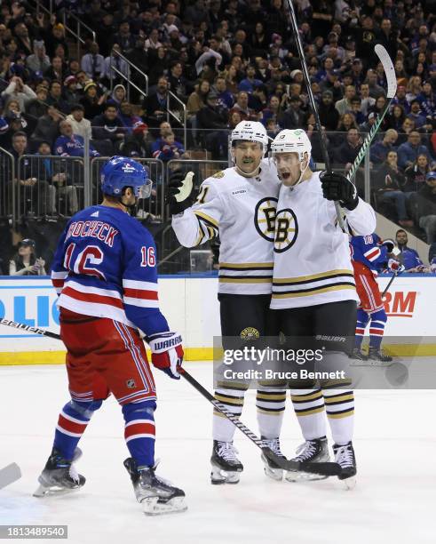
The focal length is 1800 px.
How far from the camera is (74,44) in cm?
2162

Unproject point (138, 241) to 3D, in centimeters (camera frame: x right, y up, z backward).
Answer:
(-28, 11, -631)

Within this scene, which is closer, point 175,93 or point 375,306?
point 375,306

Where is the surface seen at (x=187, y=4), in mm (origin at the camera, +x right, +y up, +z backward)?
(-384, 3401, -22914)

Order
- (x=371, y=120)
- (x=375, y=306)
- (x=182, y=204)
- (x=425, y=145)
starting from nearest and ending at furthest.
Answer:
(x=182, y=204)
(x=375, y=306)
(x=425, y=145)
(x=371, y=120)

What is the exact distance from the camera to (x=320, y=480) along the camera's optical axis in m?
7.46

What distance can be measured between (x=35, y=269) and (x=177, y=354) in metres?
8.59

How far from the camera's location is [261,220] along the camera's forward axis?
24.8 feet

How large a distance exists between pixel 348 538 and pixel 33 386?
6.99 m

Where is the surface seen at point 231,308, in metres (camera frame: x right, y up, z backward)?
(0.06, -0.15, -7.46)

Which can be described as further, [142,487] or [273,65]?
[273,65]

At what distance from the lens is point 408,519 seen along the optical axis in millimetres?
6198

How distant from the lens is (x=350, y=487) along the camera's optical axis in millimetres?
7094

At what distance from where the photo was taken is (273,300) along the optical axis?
7398 mm

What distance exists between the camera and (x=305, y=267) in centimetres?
735

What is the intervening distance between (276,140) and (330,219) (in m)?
0.41

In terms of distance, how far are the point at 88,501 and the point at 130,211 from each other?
3.56 feet

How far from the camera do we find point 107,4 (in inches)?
862

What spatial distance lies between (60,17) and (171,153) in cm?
605

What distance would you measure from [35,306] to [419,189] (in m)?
4.00

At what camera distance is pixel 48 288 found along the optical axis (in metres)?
14.8

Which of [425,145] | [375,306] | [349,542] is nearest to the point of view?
[349,542]

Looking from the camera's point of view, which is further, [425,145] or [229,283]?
[425,145]
